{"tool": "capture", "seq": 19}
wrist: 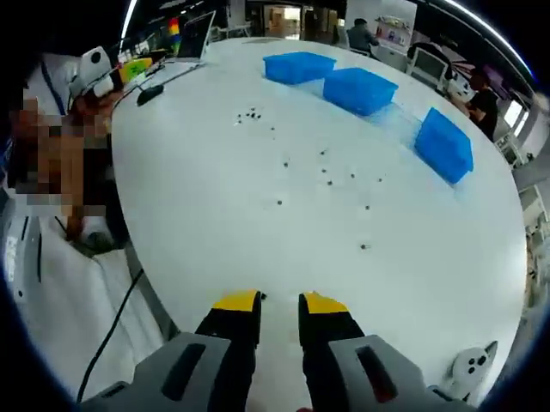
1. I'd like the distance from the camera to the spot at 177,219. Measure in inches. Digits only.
7.3
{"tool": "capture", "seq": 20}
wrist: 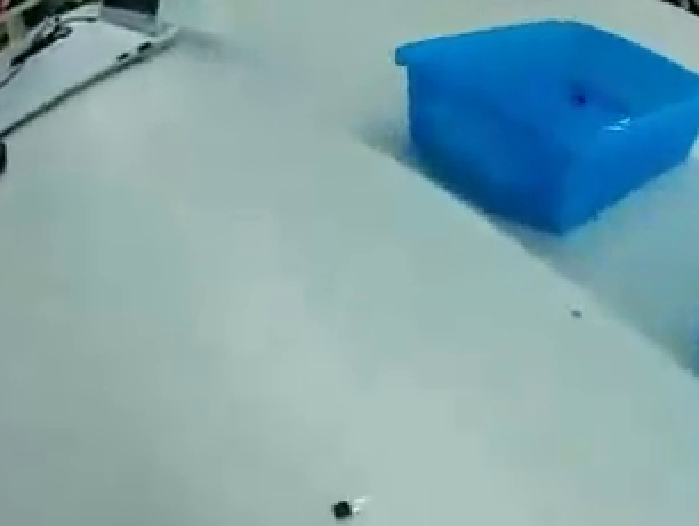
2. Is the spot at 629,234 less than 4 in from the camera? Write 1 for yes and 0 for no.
0
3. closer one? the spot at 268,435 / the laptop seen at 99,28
spot at 268,435
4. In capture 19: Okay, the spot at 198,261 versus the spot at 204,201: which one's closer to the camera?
spot at 198,261
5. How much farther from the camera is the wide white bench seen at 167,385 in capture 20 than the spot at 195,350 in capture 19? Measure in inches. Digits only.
4.7
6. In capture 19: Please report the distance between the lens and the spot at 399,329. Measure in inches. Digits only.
4.8
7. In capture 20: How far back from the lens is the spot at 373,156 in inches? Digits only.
10.2
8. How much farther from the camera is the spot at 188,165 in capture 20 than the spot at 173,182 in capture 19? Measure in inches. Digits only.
2.5
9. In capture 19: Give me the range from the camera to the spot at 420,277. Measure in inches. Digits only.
5.8
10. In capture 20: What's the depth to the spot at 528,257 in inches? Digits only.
7.7
